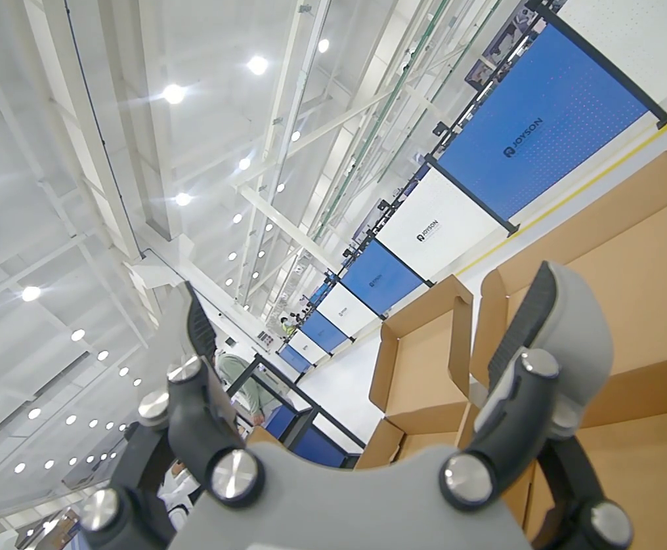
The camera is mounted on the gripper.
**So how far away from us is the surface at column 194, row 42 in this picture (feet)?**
The range from the camera to the surface at column 194, row 42 is 10.6 ft.

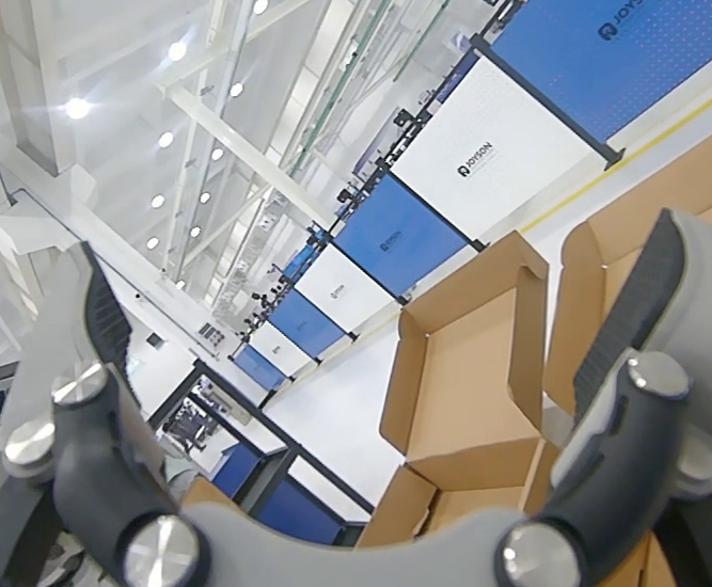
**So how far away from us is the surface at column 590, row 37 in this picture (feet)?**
The range from the camera to the surface at column 590, row 37 is 8.7 ft.

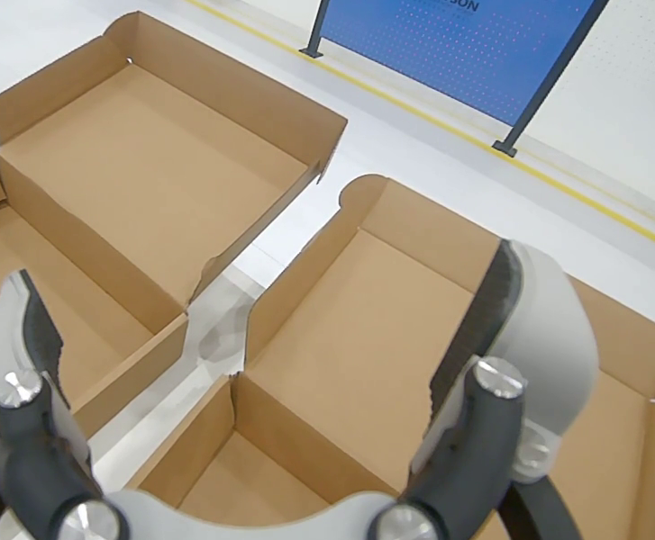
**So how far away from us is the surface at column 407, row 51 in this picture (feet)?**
The range from the camera to the surface at column 407, row 51 is 8.8 ft.

